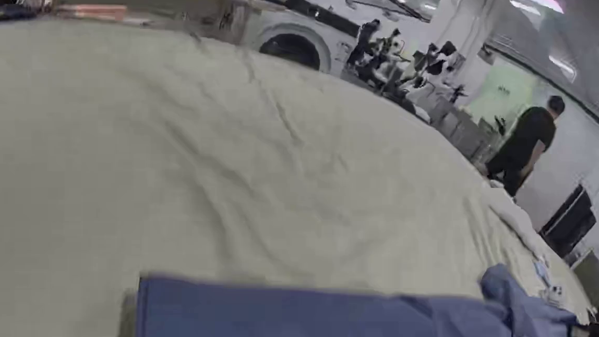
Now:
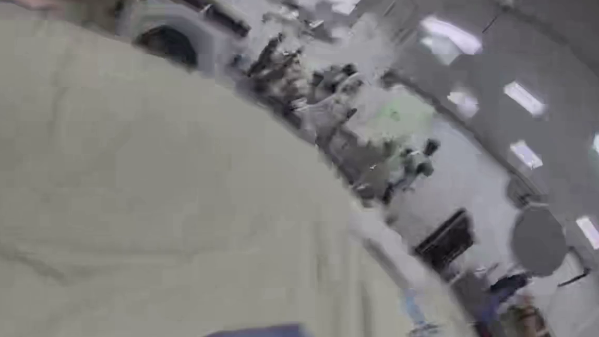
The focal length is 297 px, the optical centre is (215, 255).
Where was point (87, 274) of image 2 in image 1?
[367, 218]
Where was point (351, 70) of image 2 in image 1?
[450, 47]
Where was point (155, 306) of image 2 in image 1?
[401, 238]
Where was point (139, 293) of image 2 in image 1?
[392, 231]
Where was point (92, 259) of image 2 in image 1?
[365, 211]
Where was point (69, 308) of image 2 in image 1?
[367, 235]
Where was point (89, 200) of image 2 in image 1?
[347, 179]
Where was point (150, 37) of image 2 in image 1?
[268, 44]
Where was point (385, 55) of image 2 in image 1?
[479, 27]
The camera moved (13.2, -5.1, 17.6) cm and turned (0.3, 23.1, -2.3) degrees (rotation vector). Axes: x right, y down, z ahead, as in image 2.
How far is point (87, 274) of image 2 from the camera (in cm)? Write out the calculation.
Same point in image 1: (367, 218)
Lens distortion: too large to triangulate
Depth by eye ≈ 19.8 cm
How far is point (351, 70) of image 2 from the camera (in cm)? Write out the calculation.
Same point in image 1: (450, 47)
Lens distortion: too large to triangulate
Depth by eye ≈ 331.9 cm
